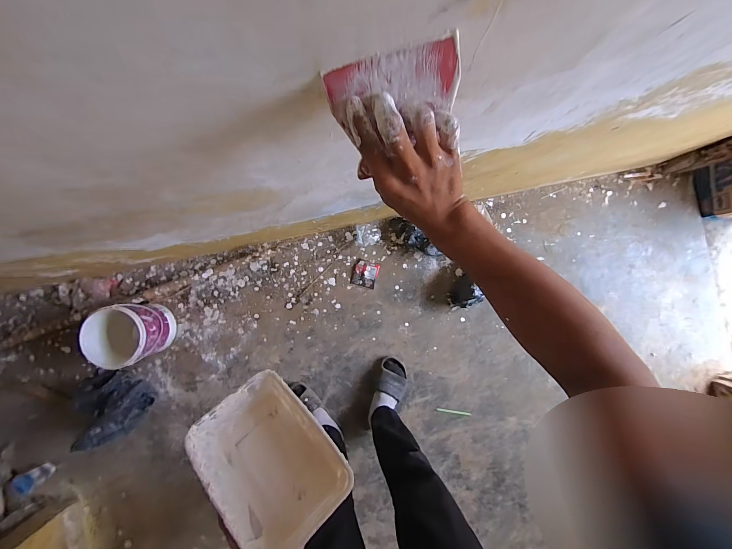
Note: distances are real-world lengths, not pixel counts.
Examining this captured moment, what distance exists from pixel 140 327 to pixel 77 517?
2.205 feet

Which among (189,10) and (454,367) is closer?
(189,10)

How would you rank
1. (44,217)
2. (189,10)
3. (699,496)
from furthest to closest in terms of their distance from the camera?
1. (699,496)
2. (44,217)
3. (189,10)

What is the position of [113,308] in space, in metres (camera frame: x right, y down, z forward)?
(-0.756, 0.102, 0.942)

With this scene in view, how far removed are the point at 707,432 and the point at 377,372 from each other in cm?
116.4

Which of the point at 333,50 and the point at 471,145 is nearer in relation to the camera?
the point at 333,50

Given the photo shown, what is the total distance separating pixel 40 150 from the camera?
34.1 cm

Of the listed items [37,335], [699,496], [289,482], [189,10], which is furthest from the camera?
[699,496]

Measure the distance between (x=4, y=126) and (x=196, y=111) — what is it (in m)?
0.178

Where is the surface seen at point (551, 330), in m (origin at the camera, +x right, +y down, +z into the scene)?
(0.183, 0.056, 0.311)

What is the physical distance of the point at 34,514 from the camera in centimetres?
100.7

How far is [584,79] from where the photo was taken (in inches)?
16.08

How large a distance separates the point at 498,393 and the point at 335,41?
121.7 centimetres

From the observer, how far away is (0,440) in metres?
1.114

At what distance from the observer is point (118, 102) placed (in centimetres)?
27.5

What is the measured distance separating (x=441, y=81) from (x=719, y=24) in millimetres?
339

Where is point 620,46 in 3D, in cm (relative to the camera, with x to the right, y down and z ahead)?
(28.1, -25.2, 34.8)

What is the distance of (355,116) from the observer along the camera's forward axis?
0.968ft

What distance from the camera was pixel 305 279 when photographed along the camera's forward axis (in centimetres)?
112.9

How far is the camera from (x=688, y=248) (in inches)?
46.34

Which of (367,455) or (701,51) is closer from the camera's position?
(701,51)

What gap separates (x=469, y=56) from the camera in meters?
0.314

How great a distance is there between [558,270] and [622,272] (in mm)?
210
